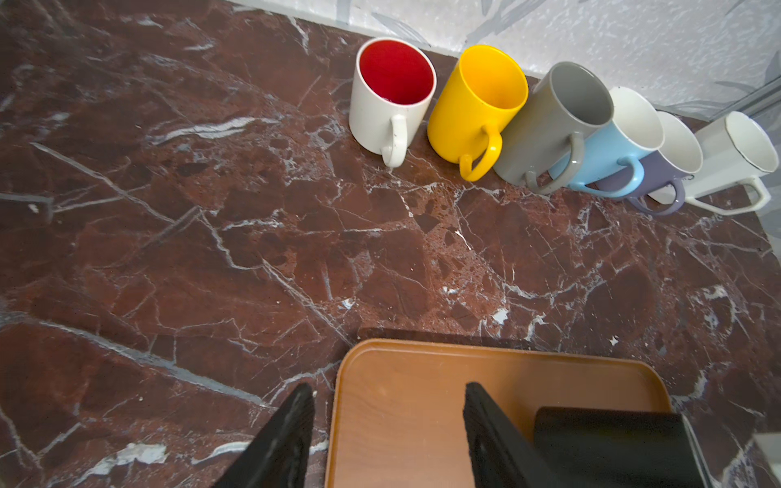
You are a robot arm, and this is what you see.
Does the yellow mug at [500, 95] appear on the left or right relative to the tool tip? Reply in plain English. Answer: Easy: right.
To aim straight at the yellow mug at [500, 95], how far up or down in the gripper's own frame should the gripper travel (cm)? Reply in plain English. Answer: You need 8.8 cm up.
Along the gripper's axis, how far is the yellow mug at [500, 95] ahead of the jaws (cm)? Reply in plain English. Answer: Something like 29.5 cm.
